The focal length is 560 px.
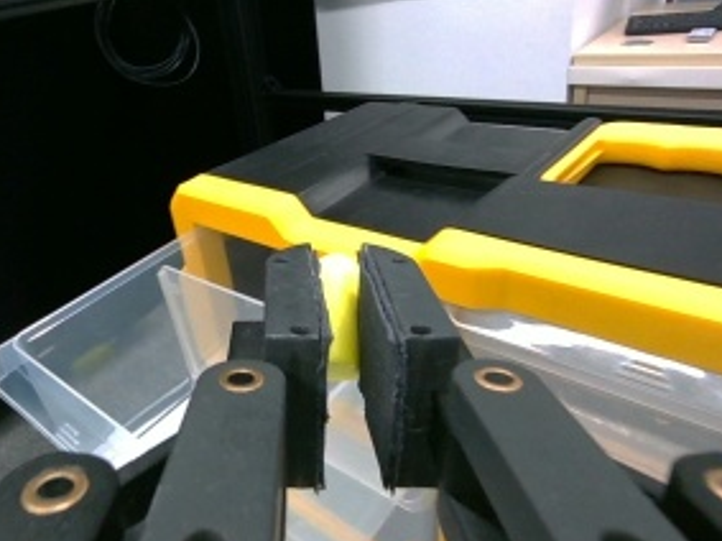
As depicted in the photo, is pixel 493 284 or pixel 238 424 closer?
pixel 238 424

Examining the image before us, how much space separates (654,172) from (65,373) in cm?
25.4

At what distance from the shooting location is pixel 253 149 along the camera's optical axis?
1.458 m

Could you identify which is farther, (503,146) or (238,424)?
(503,146)

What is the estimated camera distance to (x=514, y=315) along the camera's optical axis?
0.170 meters

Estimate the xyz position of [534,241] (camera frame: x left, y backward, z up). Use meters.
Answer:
(-0.050, -0.172, 0.009)

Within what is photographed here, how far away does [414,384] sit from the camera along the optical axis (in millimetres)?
81

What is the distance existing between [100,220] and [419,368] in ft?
4.800

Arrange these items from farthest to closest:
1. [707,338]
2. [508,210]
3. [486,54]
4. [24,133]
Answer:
[486,54] > [24,133] > [508,210] > [707,338]

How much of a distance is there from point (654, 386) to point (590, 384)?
0.015 m

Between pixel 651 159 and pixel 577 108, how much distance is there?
85.3 centimetres

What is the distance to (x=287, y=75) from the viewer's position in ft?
4.527

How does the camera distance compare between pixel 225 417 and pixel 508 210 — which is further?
pixel 508 210

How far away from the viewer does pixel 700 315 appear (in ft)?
0.458

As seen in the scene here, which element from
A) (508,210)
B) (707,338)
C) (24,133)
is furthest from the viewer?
(24,133)

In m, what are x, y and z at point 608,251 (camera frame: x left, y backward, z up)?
(-0.068, -0.164, 0.005)

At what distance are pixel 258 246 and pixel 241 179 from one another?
0.033m

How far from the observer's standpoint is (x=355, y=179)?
243 millimetres

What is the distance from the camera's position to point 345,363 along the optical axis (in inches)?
4.04

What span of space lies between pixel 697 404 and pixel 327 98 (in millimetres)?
1250

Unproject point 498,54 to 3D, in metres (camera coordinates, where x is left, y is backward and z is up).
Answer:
(-0.312, -1.313, 0.497)

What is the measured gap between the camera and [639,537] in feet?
0.169

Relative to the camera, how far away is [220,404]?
6.5 cm
